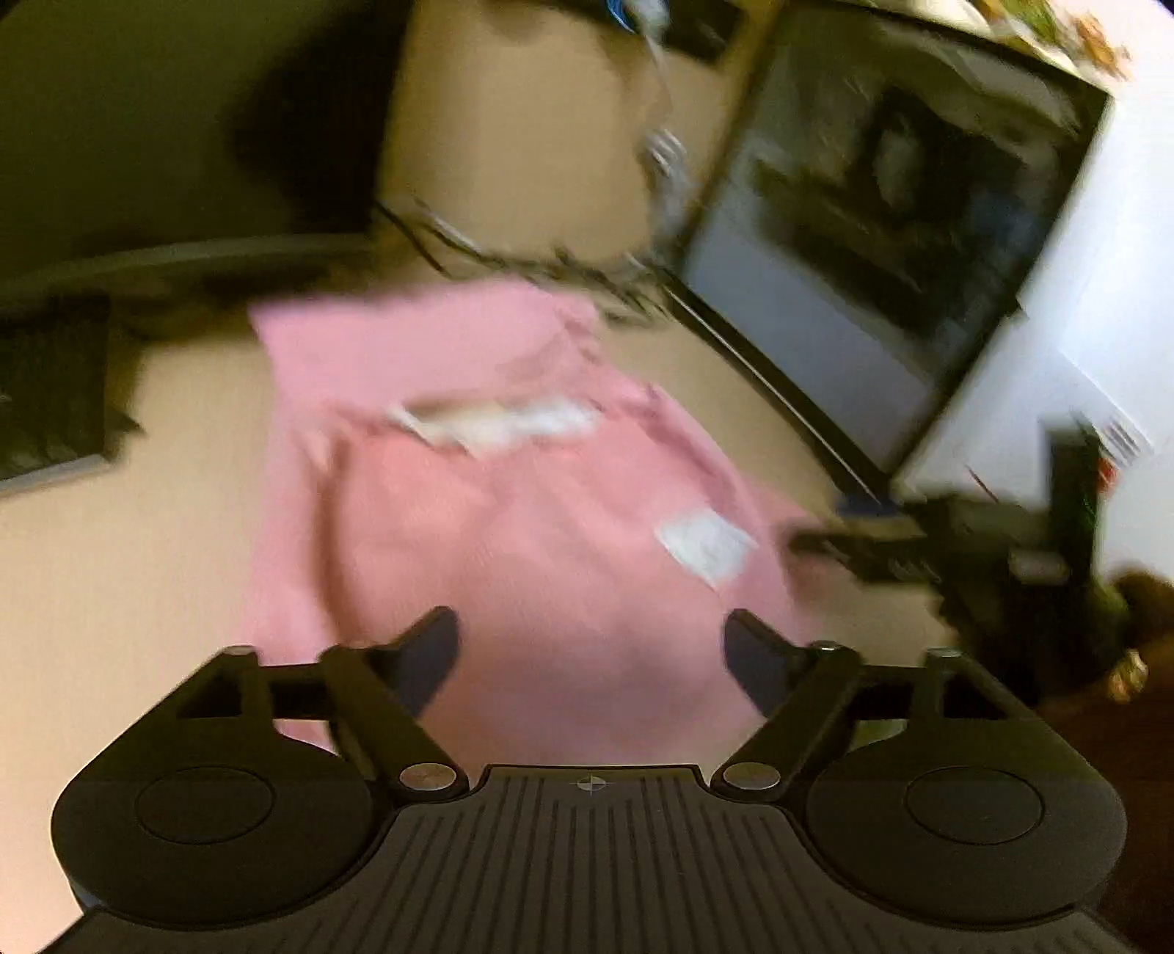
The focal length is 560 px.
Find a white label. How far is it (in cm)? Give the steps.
Pixel: (704, 546)
Edges: (671, 519), (743, 571)
Span in the image = √((743 - 671)² + (571 - 519)²) = 89 px
Actual span ≈ 5.0 cm
Distance = focal length · actual span / span in the image = 560 · 5.0 / 89 = 31.5 cm
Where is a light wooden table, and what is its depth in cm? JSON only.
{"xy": [131, 572], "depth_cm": 18.2}
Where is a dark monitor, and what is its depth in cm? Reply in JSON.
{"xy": [881, 243], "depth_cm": 40.2}
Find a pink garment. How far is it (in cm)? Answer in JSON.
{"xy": [506, 514], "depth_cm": 27.4}
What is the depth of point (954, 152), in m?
0.319
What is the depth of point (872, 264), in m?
0.414
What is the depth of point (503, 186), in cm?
49.7
